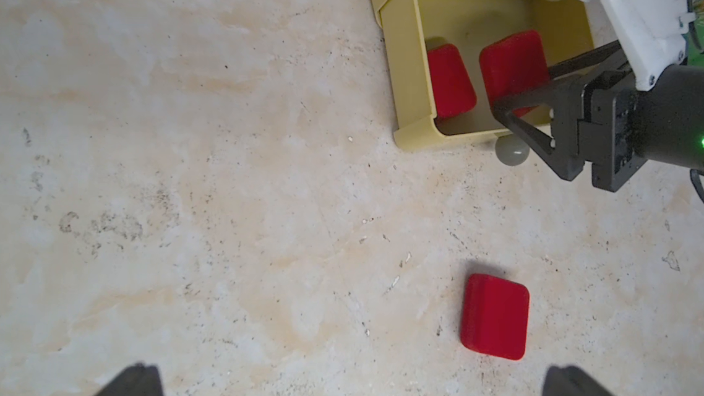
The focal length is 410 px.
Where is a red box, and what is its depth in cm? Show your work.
Position in the image: (496, 299)
Edges: (462, 312), (527, 320)
Apparent span = sqrt((527 - 462)**2 + (320 - 312)**2) = 65 px
Real span ~ 5.5 cm
Distance from the camera = focal length * real span / apparent span = 410 * 5.5 / 65 = 34.7 cm
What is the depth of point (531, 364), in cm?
36.8
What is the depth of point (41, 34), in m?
0.27
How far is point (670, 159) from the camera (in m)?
0.24
